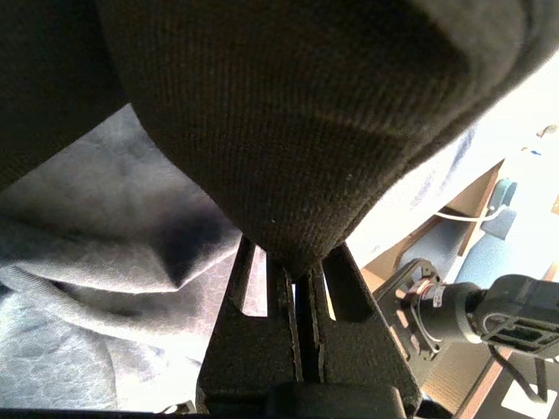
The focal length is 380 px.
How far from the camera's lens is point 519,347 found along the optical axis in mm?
467

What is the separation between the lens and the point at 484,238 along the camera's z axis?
149.4 centimetres

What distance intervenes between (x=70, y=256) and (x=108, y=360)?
0.060 metres

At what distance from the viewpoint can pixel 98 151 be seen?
0.348 feet

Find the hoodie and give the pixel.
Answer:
(289,117)

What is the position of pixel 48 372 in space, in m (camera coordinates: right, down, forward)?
(-0.079, 0.056, 0.123)

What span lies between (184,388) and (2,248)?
144 mm

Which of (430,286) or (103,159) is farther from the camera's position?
(430,286)

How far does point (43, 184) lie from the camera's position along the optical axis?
0.325 feet

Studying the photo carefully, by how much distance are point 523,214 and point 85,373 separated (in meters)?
1.554

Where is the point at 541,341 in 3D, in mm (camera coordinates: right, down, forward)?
(304, 154, 457)

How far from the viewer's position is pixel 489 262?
147.2 centimetres

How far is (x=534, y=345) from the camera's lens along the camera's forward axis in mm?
462

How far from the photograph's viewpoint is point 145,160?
0.119 m

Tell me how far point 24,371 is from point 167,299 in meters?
0.051

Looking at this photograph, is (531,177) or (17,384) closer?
(17,384)

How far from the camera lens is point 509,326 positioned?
465 mm
